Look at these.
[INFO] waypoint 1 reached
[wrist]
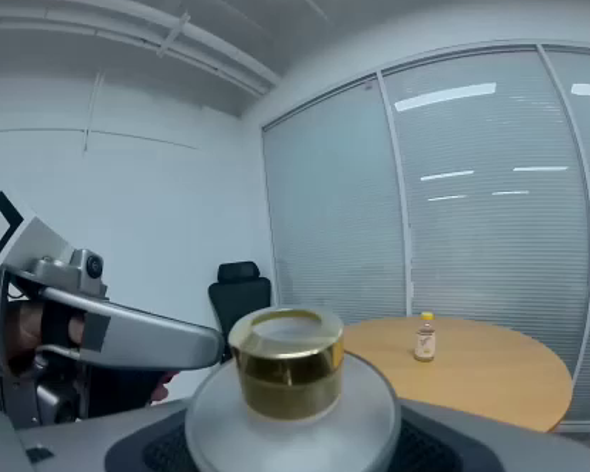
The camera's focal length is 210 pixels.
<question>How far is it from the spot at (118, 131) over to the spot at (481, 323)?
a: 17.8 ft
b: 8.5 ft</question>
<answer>b</answer>
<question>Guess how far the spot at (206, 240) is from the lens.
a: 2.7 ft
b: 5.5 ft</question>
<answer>b</answer>
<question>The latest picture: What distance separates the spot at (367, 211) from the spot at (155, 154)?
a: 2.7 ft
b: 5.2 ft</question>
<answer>b</answer>
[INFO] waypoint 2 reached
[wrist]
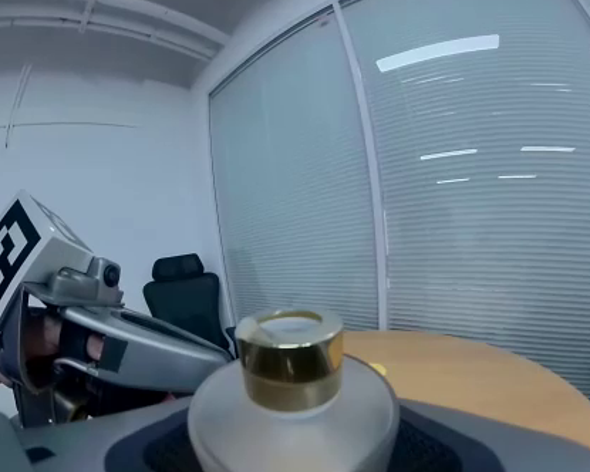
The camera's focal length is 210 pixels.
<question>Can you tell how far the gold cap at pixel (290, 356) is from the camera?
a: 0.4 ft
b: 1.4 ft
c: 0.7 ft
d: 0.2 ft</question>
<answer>d</answer>
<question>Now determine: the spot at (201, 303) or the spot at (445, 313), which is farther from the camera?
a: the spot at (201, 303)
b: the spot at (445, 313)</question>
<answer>a</answer>
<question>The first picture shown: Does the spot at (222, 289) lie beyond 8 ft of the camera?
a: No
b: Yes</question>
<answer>a</answer>
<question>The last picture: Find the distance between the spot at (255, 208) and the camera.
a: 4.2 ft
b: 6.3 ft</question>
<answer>a</answer>
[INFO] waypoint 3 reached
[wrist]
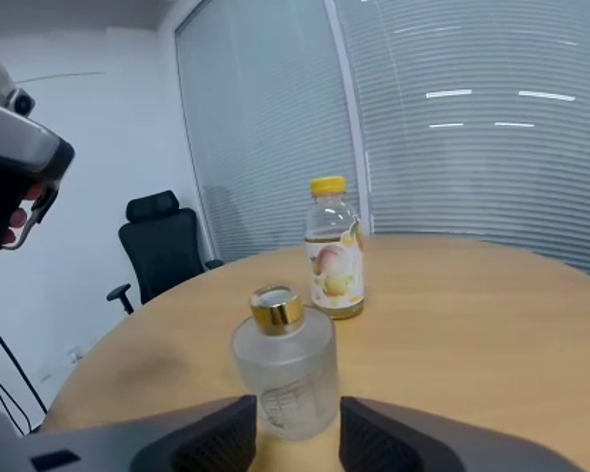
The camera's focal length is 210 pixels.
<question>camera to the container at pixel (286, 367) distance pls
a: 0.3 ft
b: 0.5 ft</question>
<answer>a</answer>
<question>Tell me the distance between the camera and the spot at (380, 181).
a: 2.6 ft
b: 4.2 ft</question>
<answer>a</answer>
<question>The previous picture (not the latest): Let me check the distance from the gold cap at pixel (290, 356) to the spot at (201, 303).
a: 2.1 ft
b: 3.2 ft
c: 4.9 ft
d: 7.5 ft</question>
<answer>c</answer>
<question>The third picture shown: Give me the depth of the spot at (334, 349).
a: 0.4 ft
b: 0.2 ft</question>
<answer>a</answer>
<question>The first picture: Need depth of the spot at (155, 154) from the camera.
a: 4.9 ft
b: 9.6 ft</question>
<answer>a</answer>
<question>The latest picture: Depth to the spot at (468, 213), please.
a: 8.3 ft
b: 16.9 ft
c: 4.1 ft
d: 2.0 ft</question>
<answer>d</answer>
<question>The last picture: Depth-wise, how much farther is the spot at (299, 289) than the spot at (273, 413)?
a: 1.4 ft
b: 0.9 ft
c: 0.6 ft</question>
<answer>b</answer>
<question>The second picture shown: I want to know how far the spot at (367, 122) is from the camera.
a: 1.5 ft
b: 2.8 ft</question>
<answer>b</answer>
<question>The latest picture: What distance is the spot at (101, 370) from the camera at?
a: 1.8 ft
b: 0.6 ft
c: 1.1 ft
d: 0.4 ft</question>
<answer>b</answer>
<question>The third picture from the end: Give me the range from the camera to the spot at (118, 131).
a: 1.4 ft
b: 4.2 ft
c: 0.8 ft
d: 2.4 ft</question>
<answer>b</answer>
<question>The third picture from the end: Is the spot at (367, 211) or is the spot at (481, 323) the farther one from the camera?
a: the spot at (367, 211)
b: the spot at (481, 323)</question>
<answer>a</answer>
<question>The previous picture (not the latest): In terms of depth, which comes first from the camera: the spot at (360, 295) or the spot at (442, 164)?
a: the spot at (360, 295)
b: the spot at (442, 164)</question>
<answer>b</answer>
